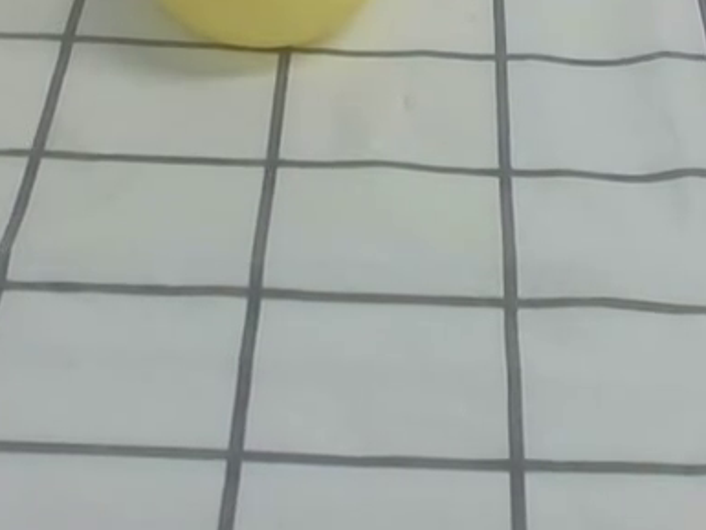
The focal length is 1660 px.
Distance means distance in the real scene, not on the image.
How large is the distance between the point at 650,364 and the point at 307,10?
4.44 inches

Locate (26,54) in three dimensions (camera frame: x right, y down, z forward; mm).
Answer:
(-71, -46, 367)

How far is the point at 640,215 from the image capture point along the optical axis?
1.076ft

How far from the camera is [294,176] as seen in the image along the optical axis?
0.337 metres

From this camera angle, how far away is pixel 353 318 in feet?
1.004

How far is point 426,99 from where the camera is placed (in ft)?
1.170

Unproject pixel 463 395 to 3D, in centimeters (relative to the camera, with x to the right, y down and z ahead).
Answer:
(1.9, 2.3, 29.1)

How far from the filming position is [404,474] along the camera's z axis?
27.8 centimetres

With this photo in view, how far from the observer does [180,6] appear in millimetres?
360

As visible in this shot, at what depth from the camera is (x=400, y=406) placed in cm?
28.9

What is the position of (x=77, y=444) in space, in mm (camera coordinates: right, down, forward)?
(-47, 31, 283)

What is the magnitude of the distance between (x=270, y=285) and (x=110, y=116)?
2.48 inches

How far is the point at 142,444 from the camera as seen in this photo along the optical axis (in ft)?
0.927

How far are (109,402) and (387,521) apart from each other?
0.055m

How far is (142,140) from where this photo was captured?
1.132 feet

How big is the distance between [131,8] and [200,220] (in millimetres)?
77
